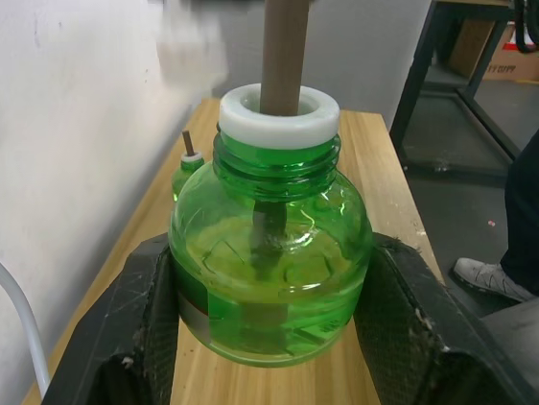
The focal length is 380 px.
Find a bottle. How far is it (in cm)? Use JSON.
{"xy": [271, 234], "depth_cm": 7.1}
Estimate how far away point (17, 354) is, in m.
0.26
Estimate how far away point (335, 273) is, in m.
0.07
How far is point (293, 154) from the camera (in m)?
0.07
